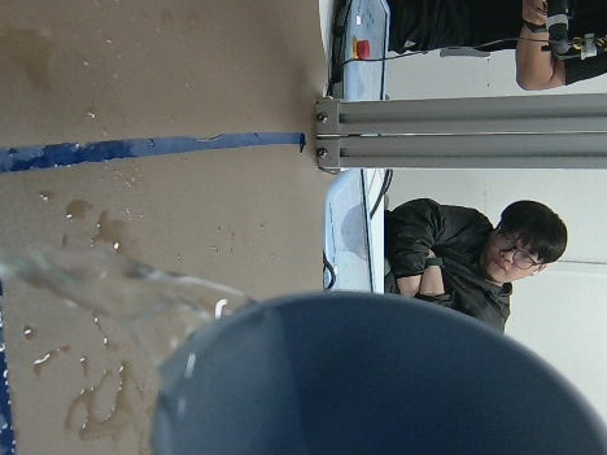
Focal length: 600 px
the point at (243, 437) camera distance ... 144 millimetres
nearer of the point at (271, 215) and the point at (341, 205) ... The point at (271, 215)
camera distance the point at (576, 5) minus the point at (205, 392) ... 1118 millimetres
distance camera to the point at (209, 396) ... 136 millimetres
